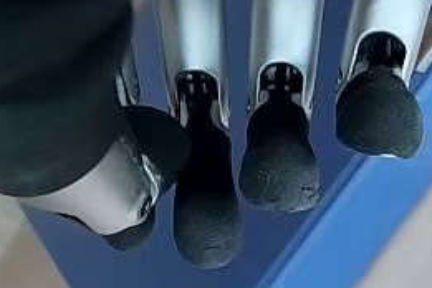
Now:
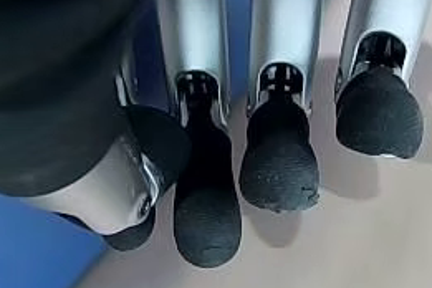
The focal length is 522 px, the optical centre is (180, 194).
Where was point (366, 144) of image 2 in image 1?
on the gripper
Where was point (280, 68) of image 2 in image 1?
on the gripper
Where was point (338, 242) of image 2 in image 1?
out of view
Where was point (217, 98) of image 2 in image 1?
on the gripper
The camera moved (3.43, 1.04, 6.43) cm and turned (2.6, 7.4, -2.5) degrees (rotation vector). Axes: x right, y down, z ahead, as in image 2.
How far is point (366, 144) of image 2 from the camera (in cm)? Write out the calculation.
Same point in image 1: it moves with the camera, so can't triangulate
Depth ≈ 11.3 cm
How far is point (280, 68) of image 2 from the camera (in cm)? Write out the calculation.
Same point in image 1: it moves with the camera, so can't triangulate
Depth ≈ 12.8 cm
